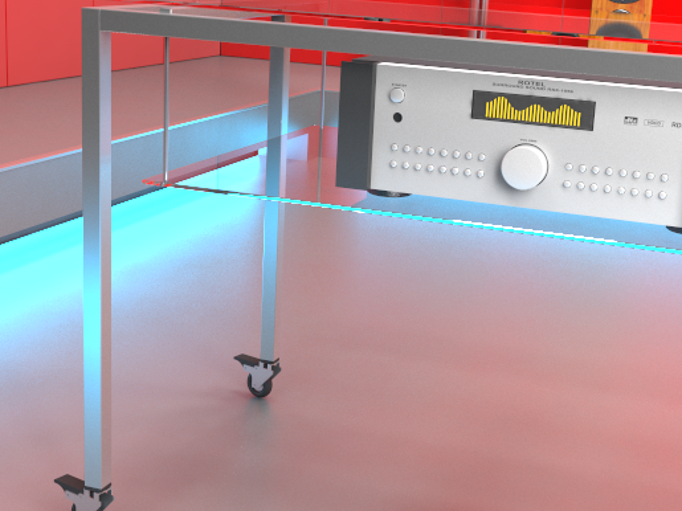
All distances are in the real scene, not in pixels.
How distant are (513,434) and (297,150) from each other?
0.62 meters

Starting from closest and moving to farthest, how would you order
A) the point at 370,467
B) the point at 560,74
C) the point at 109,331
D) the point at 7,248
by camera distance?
the point at 560,74 → the point at 109,331 → the point at 370,467 → the point at 7,248

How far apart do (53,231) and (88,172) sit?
67.7 inches

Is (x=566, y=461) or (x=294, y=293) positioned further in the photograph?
(x=294, y=293)

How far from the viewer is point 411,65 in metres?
1.30

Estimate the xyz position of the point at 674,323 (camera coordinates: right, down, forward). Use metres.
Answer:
(0.73, 0.15, 2.53)

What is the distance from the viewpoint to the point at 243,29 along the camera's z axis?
130 centimetres

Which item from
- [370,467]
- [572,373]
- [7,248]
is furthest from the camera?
[7,248]

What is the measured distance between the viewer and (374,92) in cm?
130

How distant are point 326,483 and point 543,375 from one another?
0.63 meters

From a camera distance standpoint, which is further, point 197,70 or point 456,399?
point 197,70

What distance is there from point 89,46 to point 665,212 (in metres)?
0.68

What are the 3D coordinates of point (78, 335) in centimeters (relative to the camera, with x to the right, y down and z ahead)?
(-50, 15, 230)

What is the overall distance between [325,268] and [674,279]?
867 mm

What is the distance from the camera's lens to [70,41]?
4.13 metres

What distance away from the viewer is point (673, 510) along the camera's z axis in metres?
1.67

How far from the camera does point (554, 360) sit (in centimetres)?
227

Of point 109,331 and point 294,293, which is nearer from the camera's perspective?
point 109,331

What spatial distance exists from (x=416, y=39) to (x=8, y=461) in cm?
93

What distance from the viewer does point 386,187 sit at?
1323mm

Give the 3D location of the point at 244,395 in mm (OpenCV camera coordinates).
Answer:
(-165, 240, 2036)

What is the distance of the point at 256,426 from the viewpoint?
75.1 inches

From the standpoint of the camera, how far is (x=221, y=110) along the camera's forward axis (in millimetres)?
3574
